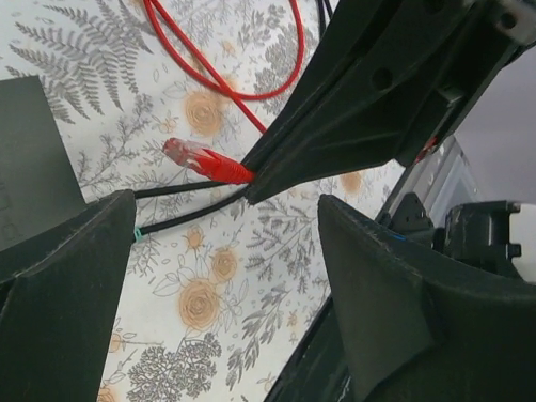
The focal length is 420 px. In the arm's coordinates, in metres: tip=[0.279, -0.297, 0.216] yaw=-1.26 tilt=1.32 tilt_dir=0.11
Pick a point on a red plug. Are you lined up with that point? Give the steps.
Red plug: at (190, 155)
Where the gripper would land if lowered straight down: (57, 256)
Gap right in the image ≈ -0.005 m (as if seen from straight overhead; perspective puts the point's pixel right of the landing spot)
Gap up in the image ≈ 0.021 m
Image right, in the arm's axes = (cos(yaw), sin(yaw)) = (cos(-1.26), sin(-1.26)) = (0.306, -0.952)
Image up, in the arm's axes = (-sin(yaw), cos(yaw)) = (0.952, 0.306)
Move = gap right · image right + gap up · image up = -0.005 · (0.306, -0.952) + 0.021 · (0.952, 0.306) = (0.018, 0.011) m
Target = tip + move = (0.279, -0.297) + (0.018, 0.011) = (0.297, -0.286) m
Distance to move = √(0.018² + 0.011²) = 0.021 m
Lined up (within 0.02 m)? 0.021 ≥ 0.02, so no
